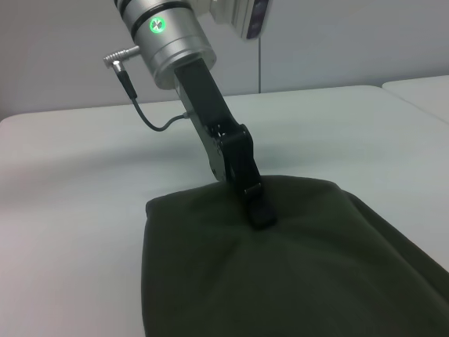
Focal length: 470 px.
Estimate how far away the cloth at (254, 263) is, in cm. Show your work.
Actual size ≈ 22.1 cm
Opposite edges: (143, 263), (436, 263)
Size in the image = 436 - 143 = 293 px
Distance = focal length × actual size / size in the image = 470 × 22.1 / 293 = 35.5 cm
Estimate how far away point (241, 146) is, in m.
0.37
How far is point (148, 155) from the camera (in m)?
0.57
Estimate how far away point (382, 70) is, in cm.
84.2
